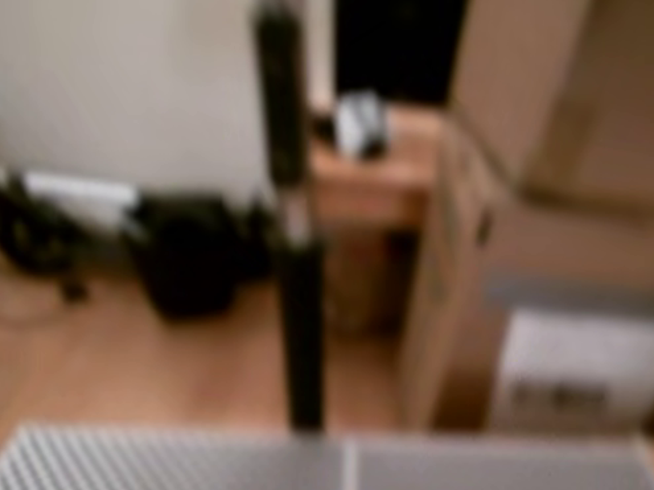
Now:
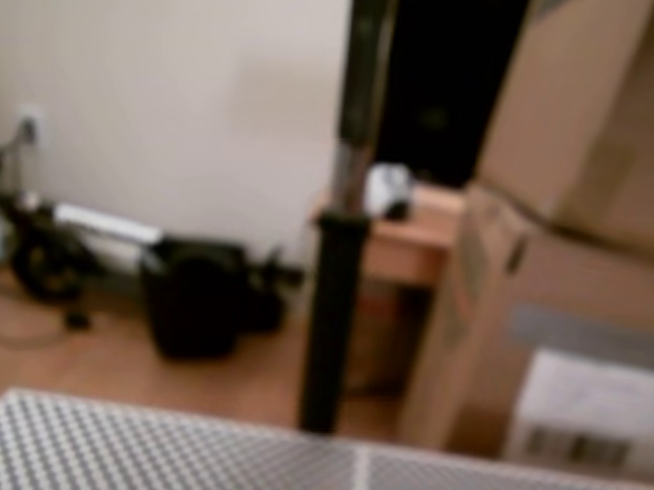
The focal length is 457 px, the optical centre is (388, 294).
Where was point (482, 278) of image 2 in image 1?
[457, 242]
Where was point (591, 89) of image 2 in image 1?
[553, 42]
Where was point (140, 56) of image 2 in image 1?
[77, 2]
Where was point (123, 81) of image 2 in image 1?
[64, 33]
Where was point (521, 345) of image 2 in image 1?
[497, 311]
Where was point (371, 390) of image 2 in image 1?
[371, 329]
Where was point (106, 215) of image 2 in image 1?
[78, 180]
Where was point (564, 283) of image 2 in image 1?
[535, 251]
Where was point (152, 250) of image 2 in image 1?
[132, 216]
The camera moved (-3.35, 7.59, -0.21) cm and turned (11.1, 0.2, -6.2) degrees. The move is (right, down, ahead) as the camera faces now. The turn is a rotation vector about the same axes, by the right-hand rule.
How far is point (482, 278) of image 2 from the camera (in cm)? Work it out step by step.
Match in image 1: (457, 242)
Lens distortion: small
With the camera's turn undone = (457, 242) rotated by (-11.1, -0.2, 6.2) degrees = (456, 338)
Disparity in y = 338 − 278 = 60 px
Pixels from centre = 338 − 294 = 44 px
Depth = (focal length × move down − pixels from centre × move ahead) / disparity = (457 × 7.59 − 44 × (-0.21)) / 60 = (3468.63 − (-9.24)) / 60 = 3477.87 / 60 = 58.0 cm
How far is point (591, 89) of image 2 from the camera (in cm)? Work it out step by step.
Match in image 1: (553, 42)
Lens distortion: small
With the camera's turn undone = (553, 42) rotated by (-11.1, -0.2, 6.2) degrees = (558, 165)
Disparity in y = 165 − 89 = 76 px
Pixels from centre = 165 − 294 = -129 px
Depth = (focal length × move down − pixels from centre × move ahead) / disparity = (457 × 7.59 − (-129) × (-0.21)) / 76 = (3468.63 − 27.09) / 76 = 3441.54 / 76 = 45.3 cm
